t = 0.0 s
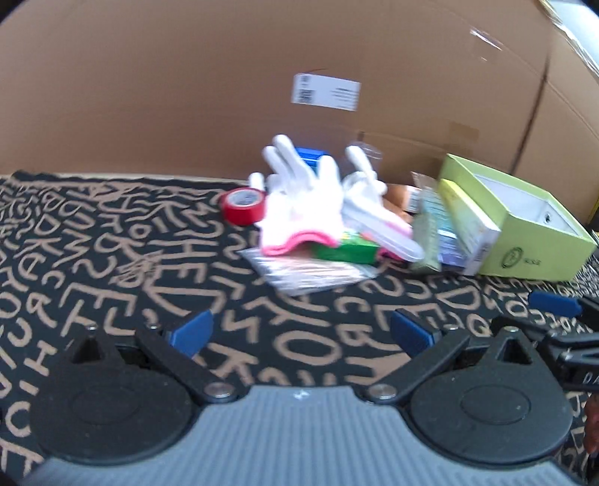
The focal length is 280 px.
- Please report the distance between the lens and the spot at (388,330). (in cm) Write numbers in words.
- twenty centimetres
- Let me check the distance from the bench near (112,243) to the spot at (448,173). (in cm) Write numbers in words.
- forty-two centimetres
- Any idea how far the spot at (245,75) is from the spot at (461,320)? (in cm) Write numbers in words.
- thirty-five centimetres
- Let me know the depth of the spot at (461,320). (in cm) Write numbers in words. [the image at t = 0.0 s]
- twenty-two centimetres
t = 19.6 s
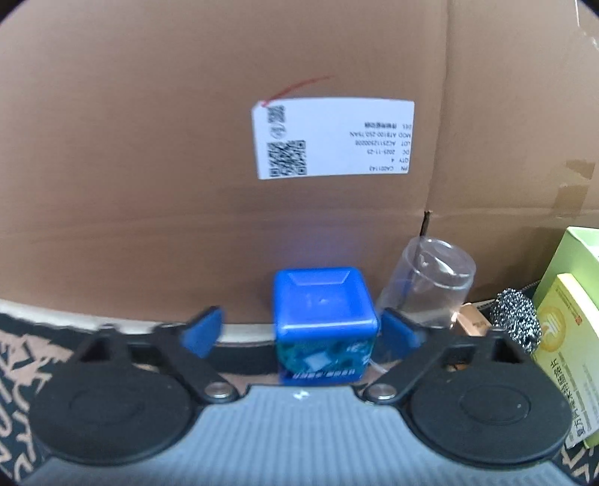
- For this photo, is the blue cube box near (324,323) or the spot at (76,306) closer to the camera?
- the blue cube box near (324,323)
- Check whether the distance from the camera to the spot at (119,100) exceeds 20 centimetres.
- nope
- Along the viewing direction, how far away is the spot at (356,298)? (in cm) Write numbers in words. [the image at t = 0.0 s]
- twenty-two centimetres
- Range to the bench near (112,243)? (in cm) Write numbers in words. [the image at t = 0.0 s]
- twenty-one centimetres
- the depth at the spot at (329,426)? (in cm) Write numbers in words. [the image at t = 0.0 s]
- five centimetres
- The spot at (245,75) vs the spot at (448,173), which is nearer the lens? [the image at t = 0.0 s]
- the spot at (245,75)
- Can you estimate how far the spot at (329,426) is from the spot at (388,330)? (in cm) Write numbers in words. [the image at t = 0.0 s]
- sixteen centimetres
